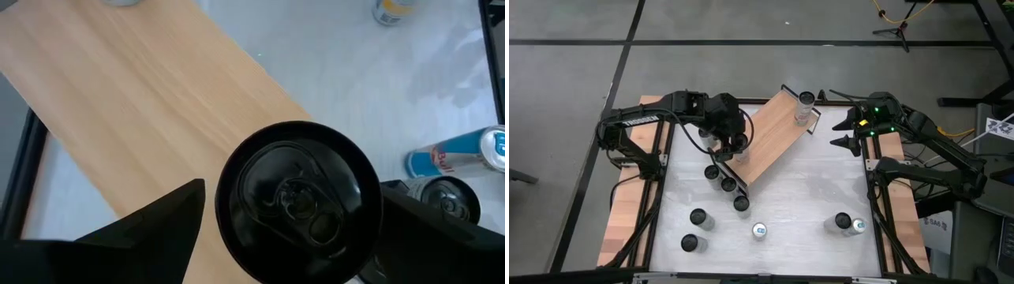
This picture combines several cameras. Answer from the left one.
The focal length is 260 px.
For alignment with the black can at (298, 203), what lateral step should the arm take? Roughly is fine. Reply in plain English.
Just about 5 millimeters to the right.
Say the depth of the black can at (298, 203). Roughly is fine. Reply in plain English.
Close to 88 millimeters.
